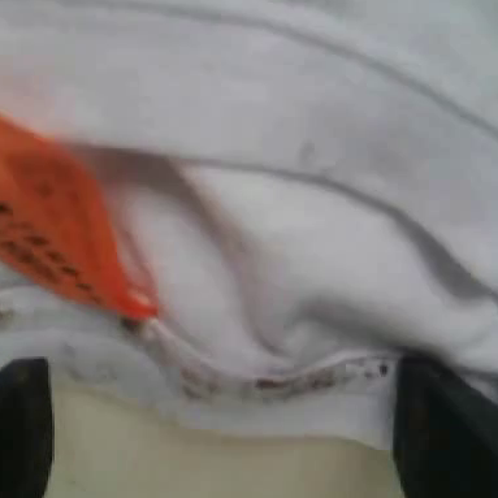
Exercise: find the lateral displacement from the fingertips to the orange tag.

left 2.4cm

Homework: given the wrist camera view, must the robot's hand move up or down to point directly at the orange tag?

up

